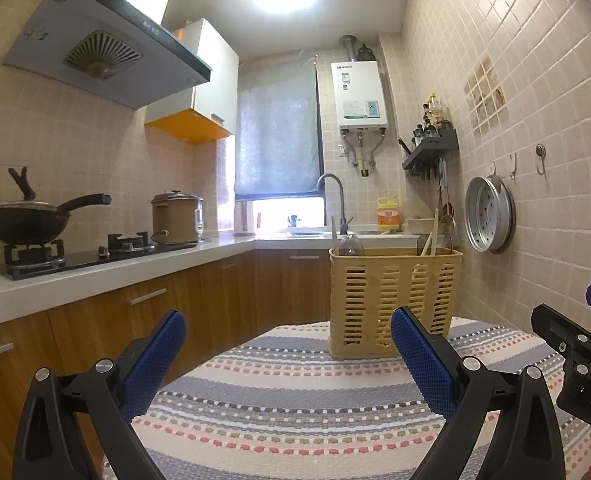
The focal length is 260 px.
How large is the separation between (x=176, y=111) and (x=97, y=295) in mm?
1088

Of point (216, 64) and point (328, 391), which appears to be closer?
point (328, 391)

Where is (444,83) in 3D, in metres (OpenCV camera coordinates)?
(0.744, -0.770, 0.937)

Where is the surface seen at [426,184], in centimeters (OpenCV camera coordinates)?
(80.9, -34.0, 141.6)

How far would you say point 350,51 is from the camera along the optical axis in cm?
155.8

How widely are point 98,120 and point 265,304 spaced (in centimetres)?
130.4

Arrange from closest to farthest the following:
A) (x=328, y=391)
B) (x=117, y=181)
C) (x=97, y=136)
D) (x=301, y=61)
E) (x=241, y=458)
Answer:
(x=241, y=458), (x=328, y=391), (x=97, y=136), (x=117, y=181), (x=301, y=61)

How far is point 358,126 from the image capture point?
1.583 metres

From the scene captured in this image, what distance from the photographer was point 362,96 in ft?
5.014

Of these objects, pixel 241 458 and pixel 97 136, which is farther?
pixel 97 136

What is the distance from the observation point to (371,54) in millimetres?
1545

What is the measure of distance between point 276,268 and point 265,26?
67.82 inches

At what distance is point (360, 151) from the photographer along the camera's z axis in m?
1.673

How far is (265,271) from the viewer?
1.304 meters

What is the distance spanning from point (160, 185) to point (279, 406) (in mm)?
1493

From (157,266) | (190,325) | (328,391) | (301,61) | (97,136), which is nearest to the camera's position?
(328,391)

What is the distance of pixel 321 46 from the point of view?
1670mm

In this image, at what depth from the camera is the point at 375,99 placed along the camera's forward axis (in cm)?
151.0

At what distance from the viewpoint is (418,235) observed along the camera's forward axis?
1.213m

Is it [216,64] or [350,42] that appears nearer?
[216,64]

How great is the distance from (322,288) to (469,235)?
731 mm

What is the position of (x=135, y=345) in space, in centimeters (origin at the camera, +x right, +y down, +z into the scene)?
(-5.8, 3.8, 7.4)

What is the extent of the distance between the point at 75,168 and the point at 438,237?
67.22 inches
